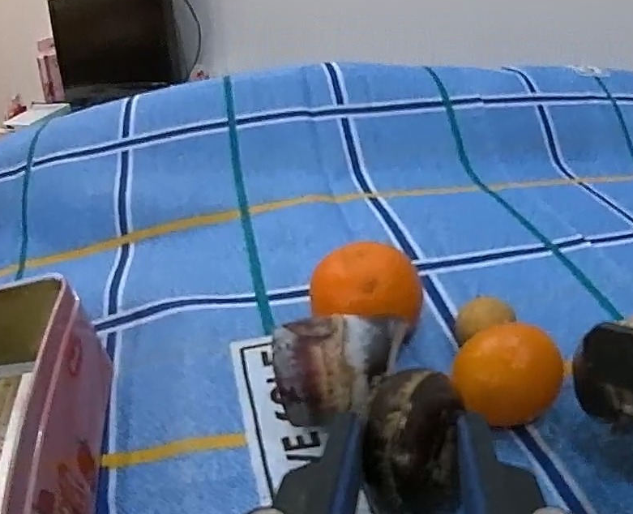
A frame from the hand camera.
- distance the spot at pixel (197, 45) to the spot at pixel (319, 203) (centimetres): 161.6
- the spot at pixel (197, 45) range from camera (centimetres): 166.7
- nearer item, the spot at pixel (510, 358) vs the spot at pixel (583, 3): spot at pixel (510, 358)
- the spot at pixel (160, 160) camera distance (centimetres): 32.2
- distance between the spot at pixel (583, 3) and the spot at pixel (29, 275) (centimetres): 127.9
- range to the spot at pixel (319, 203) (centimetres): 30.3
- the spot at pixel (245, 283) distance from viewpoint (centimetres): 24.9
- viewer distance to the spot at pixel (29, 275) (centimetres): 28.0
